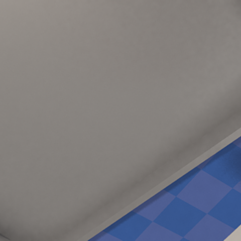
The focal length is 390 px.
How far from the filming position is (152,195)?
0.928ft

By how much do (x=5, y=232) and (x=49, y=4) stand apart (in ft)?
0.636

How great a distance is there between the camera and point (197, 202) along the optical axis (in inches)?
12.31

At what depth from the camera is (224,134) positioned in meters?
0.261

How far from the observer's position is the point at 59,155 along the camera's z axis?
0.962 feet

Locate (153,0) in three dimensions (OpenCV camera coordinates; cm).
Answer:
(2.0, -7.3, 23.5)

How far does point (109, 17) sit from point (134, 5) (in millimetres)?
17

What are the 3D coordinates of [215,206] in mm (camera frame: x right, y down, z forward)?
(78, 71, 314)

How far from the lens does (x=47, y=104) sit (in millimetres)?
273

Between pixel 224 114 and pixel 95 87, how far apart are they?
92 mm

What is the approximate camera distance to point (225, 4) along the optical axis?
0.766 ft

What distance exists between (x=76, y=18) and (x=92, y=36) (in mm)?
14

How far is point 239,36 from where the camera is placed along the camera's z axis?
0.795 feet

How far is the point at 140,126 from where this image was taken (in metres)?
0.278
